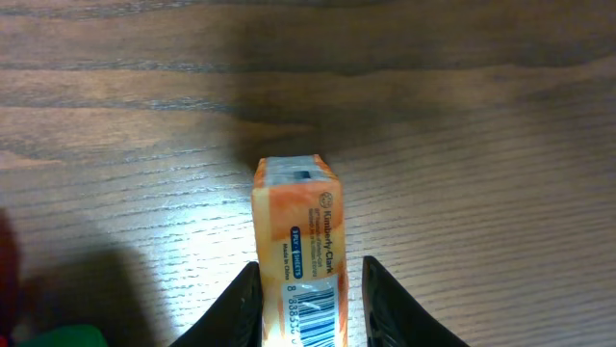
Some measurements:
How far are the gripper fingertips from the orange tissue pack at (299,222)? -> Roughly 25 mm.
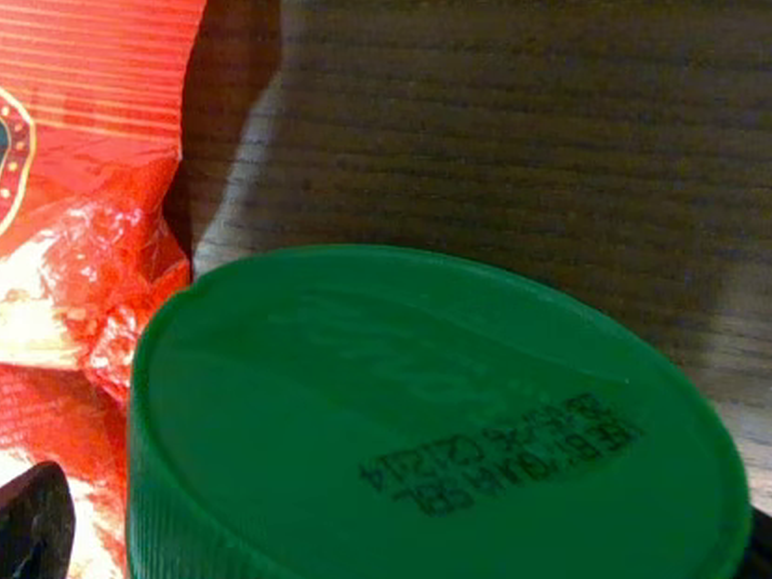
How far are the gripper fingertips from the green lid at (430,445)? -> Roughly 38 mm.
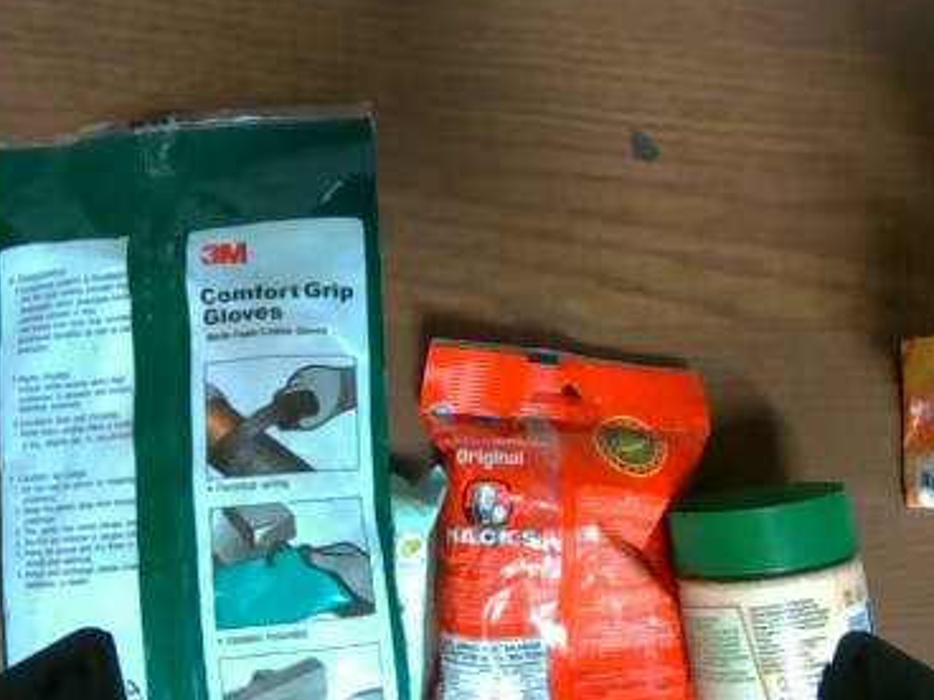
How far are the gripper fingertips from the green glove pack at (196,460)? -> Roughly 193 mm.
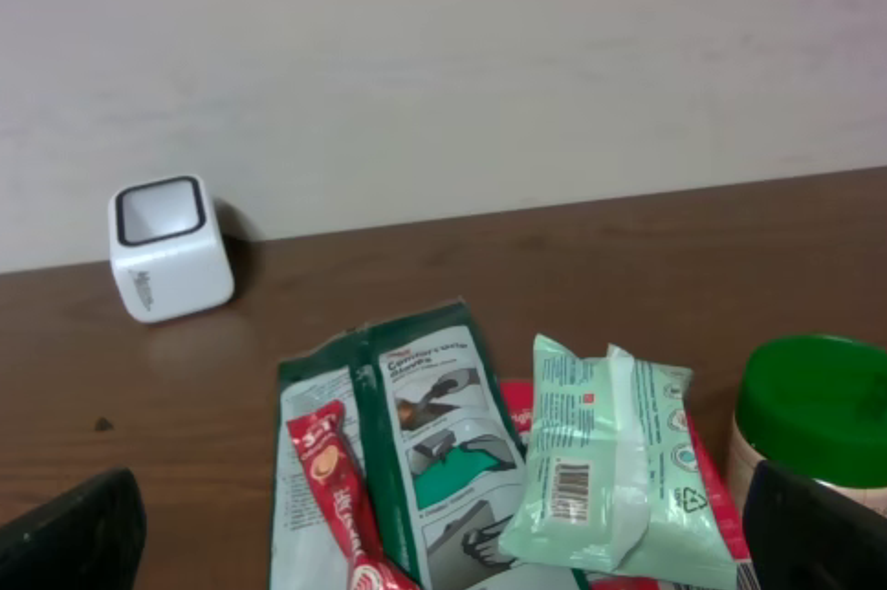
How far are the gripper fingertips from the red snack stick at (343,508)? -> Roughly 194 mm.
